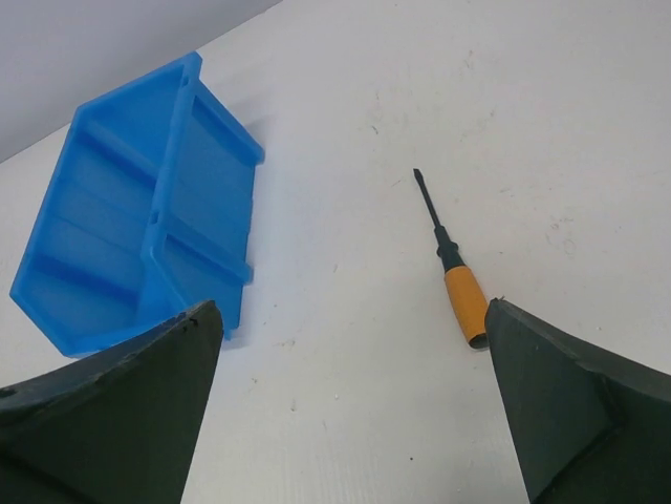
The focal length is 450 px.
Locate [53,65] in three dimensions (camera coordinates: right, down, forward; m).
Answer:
(-0.410, -0.272, 0.680)

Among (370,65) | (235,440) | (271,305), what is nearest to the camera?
(235,440)

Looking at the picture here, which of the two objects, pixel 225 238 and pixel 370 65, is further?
pixel 370 65

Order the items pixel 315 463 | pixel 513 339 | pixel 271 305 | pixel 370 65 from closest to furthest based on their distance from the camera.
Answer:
pixel 513 339
pixel 315 463
pixel 271 305
pixel 370 65

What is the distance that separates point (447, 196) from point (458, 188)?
1.1 cm

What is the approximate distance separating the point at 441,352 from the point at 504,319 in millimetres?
175

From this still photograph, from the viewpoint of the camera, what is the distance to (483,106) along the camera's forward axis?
36.9 cm

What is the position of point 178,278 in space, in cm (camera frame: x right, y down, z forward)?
(-11.0, 1.9, 32.5)

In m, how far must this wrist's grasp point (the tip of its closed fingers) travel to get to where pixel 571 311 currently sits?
0.18

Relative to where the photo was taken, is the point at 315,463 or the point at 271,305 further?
the point at 271,305

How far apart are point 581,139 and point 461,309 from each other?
0.507ft

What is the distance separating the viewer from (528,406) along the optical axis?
0.11 m

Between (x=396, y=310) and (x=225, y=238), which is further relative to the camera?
(x=225, y=238)

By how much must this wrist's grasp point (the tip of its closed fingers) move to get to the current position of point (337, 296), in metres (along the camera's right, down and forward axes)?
(-0.005, 0.016, 0.205)

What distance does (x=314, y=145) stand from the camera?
44.5 cm

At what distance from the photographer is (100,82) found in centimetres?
71.1

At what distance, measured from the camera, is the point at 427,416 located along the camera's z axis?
28.3cm

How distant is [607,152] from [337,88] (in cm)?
26.6

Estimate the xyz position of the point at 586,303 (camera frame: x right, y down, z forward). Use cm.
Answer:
(15.4, 3.2, 26.8)

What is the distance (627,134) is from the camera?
30.1cm

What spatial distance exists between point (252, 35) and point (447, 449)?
0.54 meters

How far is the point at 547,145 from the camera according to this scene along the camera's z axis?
0.33 m

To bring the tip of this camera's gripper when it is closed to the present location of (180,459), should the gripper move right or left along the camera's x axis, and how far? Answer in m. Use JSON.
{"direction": "left", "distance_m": 0.046}

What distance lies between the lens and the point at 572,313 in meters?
0.27

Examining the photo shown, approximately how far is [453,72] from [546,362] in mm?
358

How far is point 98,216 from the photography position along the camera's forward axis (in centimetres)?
44.5

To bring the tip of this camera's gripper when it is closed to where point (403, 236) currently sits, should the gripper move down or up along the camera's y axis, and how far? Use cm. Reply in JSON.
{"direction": "up", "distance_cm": 3.1}
